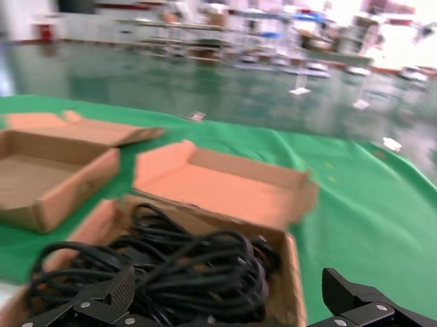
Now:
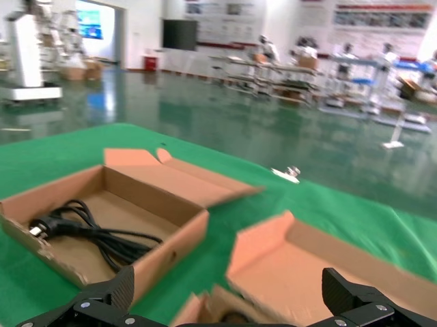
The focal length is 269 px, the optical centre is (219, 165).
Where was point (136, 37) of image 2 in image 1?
[21, 1]
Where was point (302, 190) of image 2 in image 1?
[204, 127]
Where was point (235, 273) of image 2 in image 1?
[142, 185]
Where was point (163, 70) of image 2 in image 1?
[64, 39]
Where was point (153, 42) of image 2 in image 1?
[41, 6]
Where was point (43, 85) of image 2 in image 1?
out of view
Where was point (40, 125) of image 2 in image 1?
out of view
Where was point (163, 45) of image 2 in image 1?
[58, 10]
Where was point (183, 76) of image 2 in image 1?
[89, 45]
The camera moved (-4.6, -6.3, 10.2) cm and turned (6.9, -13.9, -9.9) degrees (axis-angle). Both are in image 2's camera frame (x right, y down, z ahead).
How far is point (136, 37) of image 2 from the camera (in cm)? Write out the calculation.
In image 1: (21, 1)
Lens distortion: small
With the camera's turn undone = (21, 1) rotated by (-6.9, 13.9, 9.9) degrees = (138, 38)
Shift in x = 138 - 136 = 2 px, too small to triangulate
Estimated depth: about 678.4 cm
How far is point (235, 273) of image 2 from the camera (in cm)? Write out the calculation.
In image 1: (142, 185)
Lens distortion: small
With the camera's turn undone = (142, 185) rotated by (-6.9, 13.9, 9.9) degrees = (203, 209)
Shift in y = 209 - 273 = -64 px
Pixels from centre = 209 - 165 = 44 px
Depth = (focal length * move down - pixels from centre * move ahead) / shift = (269 * (-6.3) - 44 * 10.2) / (-64) = (-1694.7 - 448.8) / (-64) = -2143.5 / (-64) = 33.5 cm
